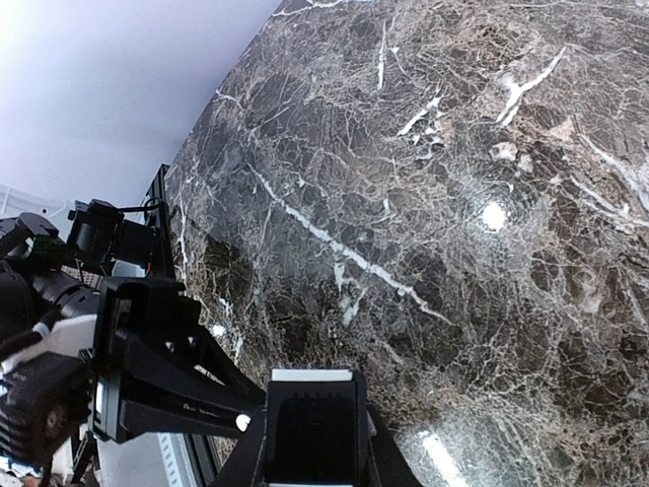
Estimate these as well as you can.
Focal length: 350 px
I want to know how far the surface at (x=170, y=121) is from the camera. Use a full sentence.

The z-distance from the camera to the surface at (x=170, y=121) is 22.9 inches.

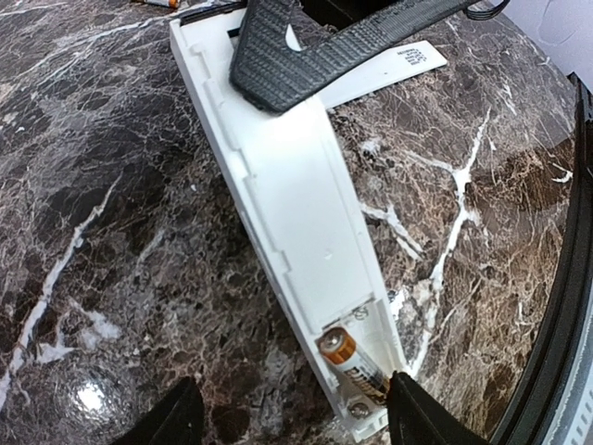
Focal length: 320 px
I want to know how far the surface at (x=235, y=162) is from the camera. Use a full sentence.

The z-distance from the camera to the surface at (x=235, y=162) is 2.9 inches.

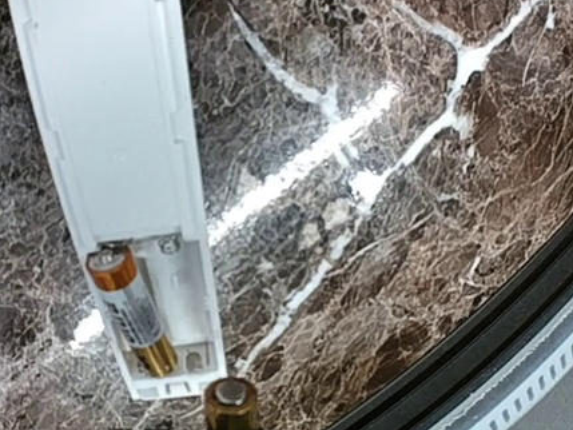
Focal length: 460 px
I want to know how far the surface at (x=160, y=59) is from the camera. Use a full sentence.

The z-distance from the camera to the surface at (x=160, y=59) is 2.8 inches.

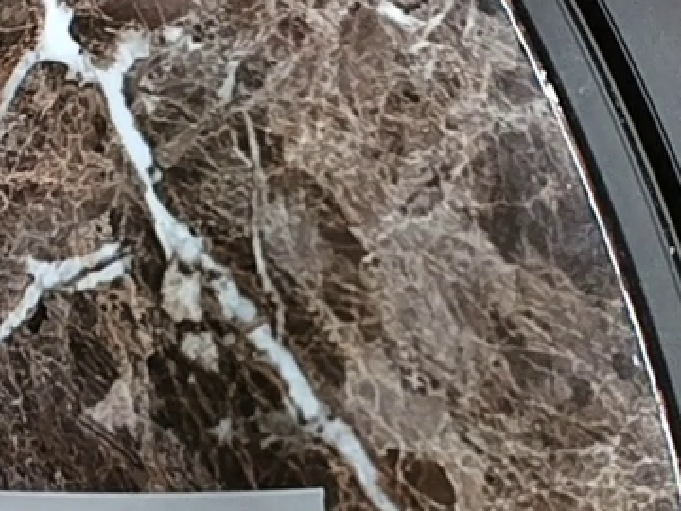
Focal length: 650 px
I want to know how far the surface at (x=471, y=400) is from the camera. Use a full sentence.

The z-distance from the camera to the surface at (x=471, y=400) is 5.4 inches.

